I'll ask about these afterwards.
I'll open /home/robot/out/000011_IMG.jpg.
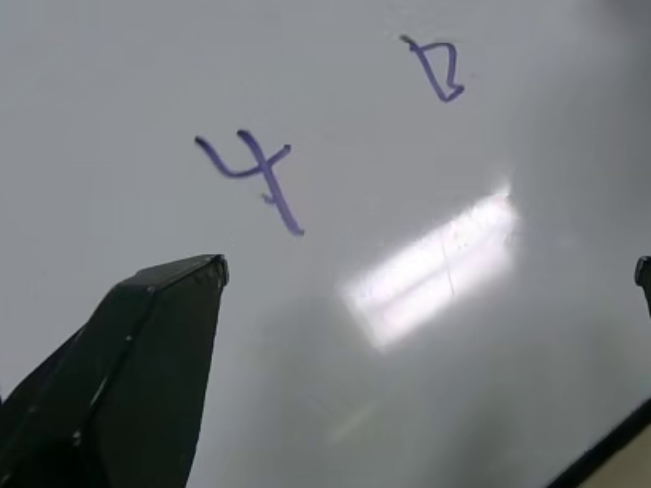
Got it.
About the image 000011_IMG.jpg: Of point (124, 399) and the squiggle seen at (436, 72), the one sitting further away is the squiggle seen at (436, 72).
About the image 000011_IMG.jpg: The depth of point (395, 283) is 5.8 inches.
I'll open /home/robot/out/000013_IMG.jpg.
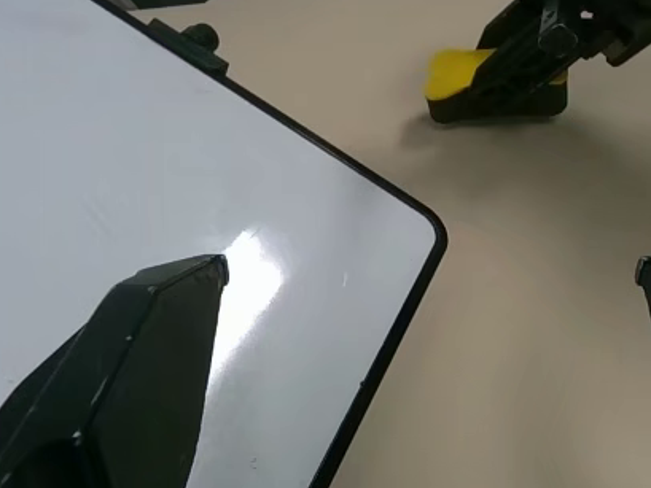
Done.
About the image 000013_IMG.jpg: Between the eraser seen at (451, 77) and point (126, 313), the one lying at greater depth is the eraser seen at (451, 77).
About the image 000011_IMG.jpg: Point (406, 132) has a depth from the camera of 6.4 inches.
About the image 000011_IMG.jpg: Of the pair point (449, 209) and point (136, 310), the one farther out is point (449, 209).
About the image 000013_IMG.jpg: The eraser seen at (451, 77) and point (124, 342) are 12.2 inches apart.
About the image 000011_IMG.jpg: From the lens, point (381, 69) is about 6.6 inches away.
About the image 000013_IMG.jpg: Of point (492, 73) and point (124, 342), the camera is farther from point (492, 73).
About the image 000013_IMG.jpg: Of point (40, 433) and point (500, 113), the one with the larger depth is point (500, 113).
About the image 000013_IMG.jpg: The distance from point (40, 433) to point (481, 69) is 12.2 inches.
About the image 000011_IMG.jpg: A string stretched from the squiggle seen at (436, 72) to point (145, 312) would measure 4.8 inches.
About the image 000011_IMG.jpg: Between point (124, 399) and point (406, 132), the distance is 4.4 inches.
